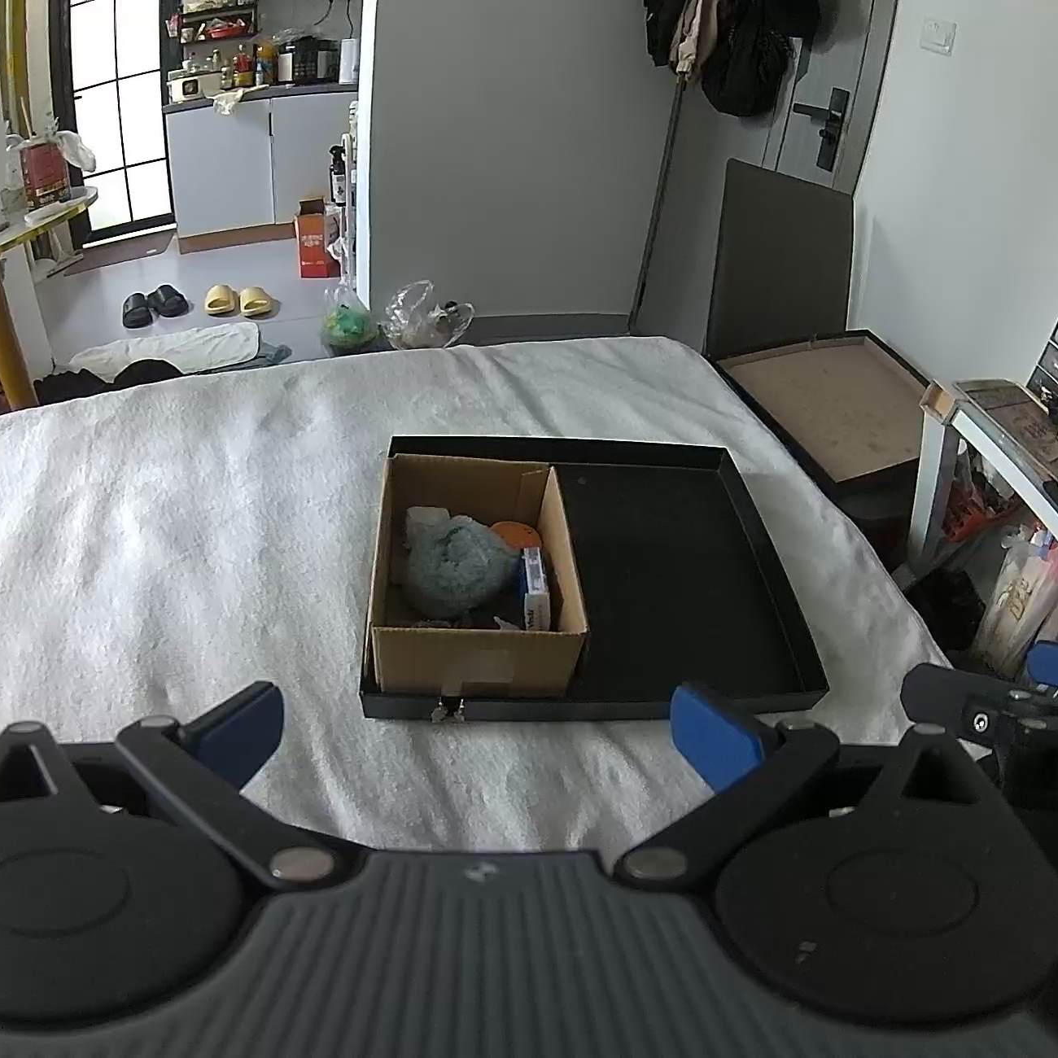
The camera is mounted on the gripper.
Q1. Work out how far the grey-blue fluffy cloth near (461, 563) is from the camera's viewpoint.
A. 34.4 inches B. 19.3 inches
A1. B

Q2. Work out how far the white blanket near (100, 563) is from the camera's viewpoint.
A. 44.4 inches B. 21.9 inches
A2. B

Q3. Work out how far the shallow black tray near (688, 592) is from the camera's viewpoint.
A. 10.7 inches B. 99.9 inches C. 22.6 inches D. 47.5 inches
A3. C

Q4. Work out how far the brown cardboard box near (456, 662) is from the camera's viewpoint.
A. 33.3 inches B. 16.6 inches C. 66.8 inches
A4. B

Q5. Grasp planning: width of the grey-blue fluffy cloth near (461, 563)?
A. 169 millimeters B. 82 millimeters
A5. B

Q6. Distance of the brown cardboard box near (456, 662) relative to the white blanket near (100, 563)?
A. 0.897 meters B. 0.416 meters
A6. B

